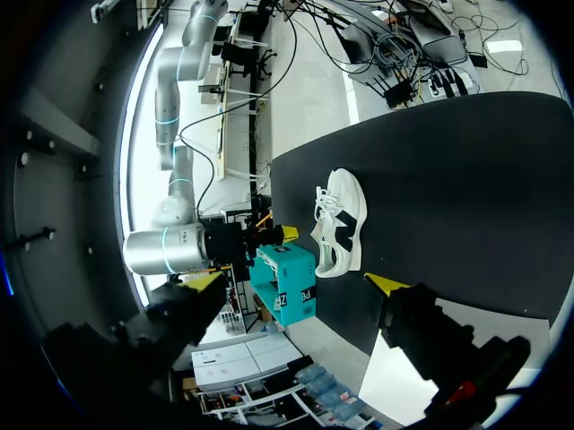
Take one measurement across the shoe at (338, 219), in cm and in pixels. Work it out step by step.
Actual span ≈ 28.2 cm
Opposite edges: (332, 277), (345, 169)
Span in pixels = √((345 − 332)² + (277 − 169)²) = 109 px
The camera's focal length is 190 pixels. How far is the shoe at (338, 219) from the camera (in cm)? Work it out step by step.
Distance = focal length × actual span ÷ span in pixels = 190 × 28.2 ÷ 109 = 49.2 cm
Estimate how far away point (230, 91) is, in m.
2.657
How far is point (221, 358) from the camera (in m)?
2.270
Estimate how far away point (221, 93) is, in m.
2.722
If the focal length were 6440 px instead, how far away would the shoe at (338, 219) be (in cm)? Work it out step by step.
Distance = focal length × actual span ÷ span in pixels = 6440 × 28.2 ÷ 109 = 1666.1 cm
